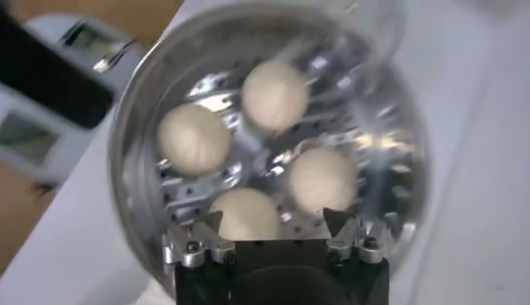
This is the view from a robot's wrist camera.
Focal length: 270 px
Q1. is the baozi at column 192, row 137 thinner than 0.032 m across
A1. no

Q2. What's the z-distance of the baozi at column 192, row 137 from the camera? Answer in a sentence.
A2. The baozi at column 192, row 137 has a depth from the camera of 26.1 cm.

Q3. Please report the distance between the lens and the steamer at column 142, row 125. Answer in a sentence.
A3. The distance from the camera to the steamer at column 142, row 125 is 27.5 cm.

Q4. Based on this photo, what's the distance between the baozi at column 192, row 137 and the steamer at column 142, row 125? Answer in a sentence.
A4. From the baozi at column 192, row 137 to the steamer at column 142, row 125 it is 5.8 cm.

